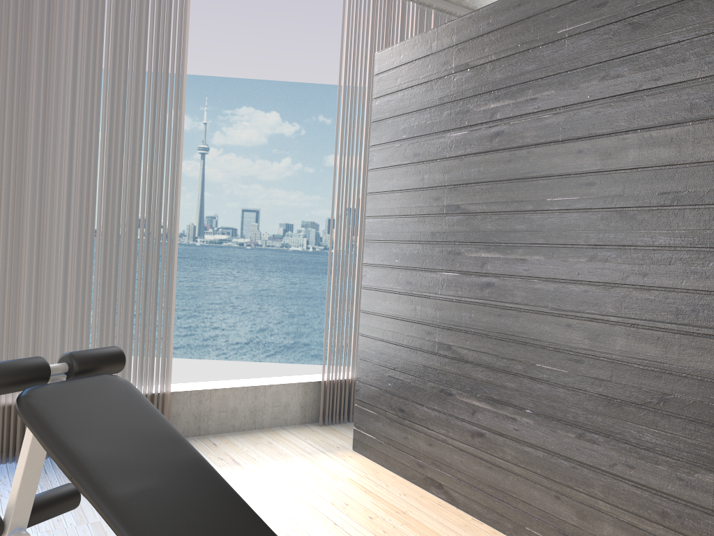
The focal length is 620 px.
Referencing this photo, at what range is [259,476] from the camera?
289cm

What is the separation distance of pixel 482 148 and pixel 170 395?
2.06 metres

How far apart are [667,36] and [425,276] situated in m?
1.38

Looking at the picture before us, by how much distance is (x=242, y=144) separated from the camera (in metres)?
32.1

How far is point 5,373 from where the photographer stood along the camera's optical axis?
151 centimetres

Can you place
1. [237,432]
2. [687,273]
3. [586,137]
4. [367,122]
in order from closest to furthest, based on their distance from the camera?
[687,273], [586,137], [237,432], [367,122]

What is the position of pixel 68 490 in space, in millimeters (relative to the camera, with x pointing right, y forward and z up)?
(-884, 1897, -681)

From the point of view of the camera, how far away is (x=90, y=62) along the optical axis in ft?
9.77

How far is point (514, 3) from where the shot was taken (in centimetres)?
248

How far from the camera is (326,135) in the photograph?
32.3m

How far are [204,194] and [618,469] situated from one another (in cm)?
3165

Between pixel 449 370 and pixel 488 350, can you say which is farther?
pixel 449 370

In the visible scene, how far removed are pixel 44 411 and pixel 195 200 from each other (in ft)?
104

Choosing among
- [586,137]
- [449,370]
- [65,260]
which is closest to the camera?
[586,137]

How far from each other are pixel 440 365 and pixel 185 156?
103ft

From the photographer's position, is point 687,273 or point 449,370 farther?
point 449,370

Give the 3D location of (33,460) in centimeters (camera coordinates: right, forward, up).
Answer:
(-88, 169, -53)

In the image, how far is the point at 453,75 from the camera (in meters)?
2.78

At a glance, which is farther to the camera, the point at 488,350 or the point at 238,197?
the point at 238,197

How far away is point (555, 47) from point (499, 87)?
11.4 inches

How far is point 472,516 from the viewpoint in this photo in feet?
8.45

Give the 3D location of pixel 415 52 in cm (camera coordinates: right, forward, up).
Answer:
(29, 301, 105)

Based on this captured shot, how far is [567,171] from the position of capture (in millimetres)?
2234
